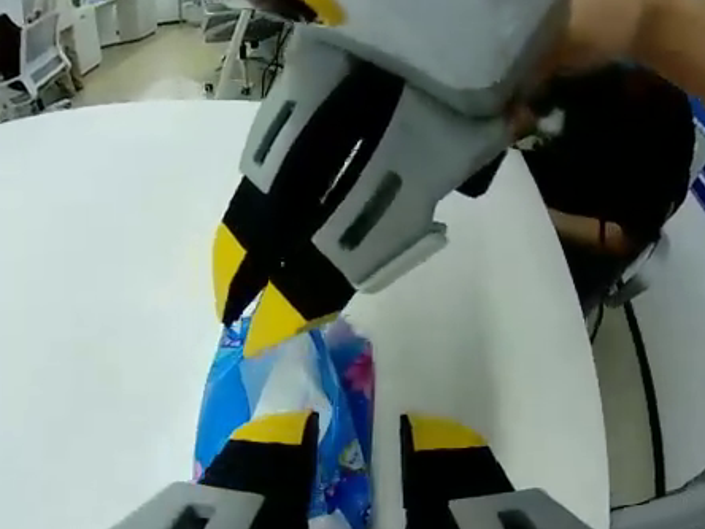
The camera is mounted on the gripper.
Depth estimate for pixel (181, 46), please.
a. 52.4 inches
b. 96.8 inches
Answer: b
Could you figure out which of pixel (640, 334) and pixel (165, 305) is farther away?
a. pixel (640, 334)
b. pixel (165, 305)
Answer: a
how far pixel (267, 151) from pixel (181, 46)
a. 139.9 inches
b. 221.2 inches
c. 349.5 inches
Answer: a
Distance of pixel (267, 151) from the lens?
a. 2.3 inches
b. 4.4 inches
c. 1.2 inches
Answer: b
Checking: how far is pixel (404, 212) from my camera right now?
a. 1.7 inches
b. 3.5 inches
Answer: b
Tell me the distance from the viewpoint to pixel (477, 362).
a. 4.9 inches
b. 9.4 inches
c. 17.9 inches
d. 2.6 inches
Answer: b
